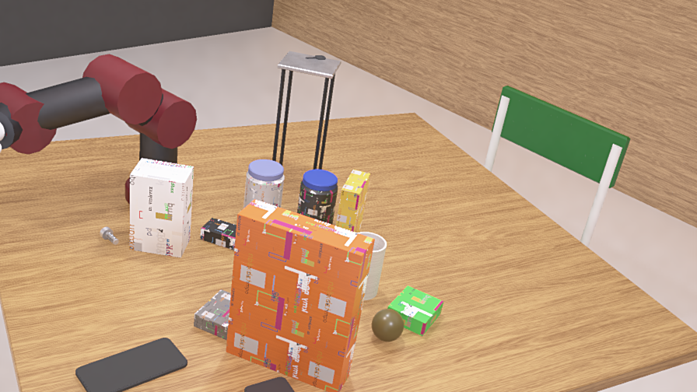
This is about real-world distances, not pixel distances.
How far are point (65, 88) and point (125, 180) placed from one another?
12.97 inches

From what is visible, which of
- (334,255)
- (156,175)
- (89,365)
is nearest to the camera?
(334,255)

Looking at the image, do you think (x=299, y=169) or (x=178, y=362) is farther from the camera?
(x=299, y=169)

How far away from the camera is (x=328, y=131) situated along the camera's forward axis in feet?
6.878

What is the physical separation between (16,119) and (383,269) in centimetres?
73.9

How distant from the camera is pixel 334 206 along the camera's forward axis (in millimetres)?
1631

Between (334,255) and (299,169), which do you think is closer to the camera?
(334,255)

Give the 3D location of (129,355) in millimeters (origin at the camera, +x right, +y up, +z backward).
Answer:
(-345, -252, -1225)

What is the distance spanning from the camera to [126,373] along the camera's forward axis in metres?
1.190

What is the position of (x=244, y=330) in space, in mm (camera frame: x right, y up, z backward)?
(-165, -214, -1239)

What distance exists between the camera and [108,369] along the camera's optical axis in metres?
1.193

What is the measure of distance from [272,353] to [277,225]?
0.762ft

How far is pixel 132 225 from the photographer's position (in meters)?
1.461

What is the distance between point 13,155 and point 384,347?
38.10 inches

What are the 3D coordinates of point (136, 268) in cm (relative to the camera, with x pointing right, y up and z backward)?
(-39.2, -13.5, -143.9)

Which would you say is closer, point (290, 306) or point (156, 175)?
point (290, 306)

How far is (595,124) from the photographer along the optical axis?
2.203 meters

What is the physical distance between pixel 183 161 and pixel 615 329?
101.9cm

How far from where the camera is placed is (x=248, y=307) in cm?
121.6

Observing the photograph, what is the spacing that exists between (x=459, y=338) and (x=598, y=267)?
455 millimetres

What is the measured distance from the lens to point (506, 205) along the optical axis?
1.866 meters

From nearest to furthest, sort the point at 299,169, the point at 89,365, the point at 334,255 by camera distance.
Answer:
the point at 334,255 → the point at 89,365 → the point at 299,169

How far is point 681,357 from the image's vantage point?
4.761ft
